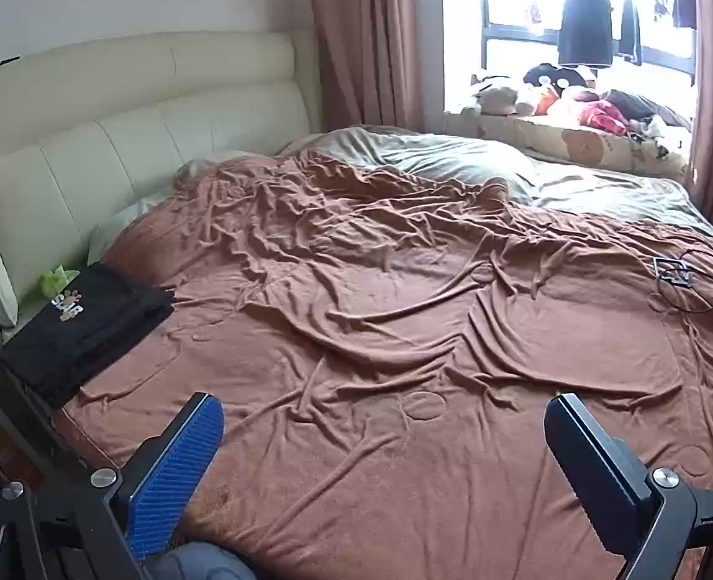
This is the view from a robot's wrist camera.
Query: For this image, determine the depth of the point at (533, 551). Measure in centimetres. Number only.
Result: 23.8
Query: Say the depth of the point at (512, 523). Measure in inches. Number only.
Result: 10.3
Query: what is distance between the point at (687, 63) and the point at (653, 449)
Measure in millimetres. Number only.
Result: 1626
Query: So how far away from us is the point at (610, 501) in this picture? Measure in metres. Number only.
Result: 0.070
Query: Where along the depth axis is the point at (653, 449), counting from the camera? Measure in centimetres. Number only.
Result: 28.9
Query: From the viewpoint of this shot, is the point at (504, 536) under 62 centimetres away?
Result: yep
